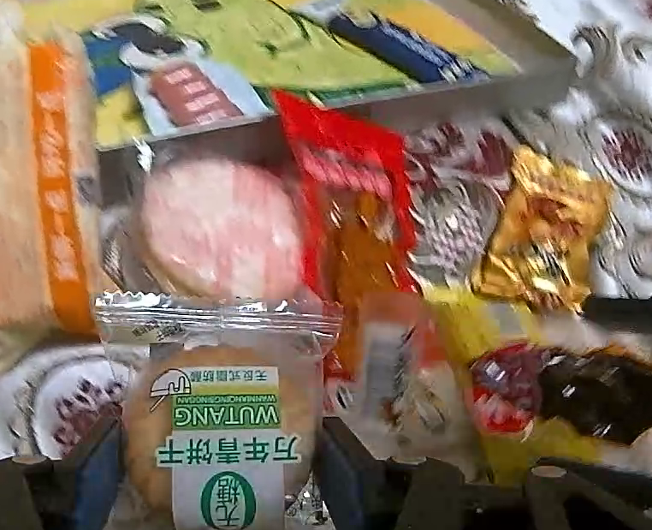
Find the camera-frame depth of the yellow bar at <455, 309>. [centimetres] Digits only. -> 29.3
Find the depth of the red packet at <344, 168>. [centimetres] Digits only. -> 28.9
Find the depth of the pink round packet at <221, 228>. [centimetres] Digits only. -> 24.8
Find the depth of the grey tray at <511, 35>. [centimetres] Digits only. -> 44.0
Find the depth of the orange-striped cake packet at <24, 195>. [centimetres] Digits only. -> 20.5
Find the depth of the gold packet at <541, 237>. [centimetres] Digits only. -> 32.3
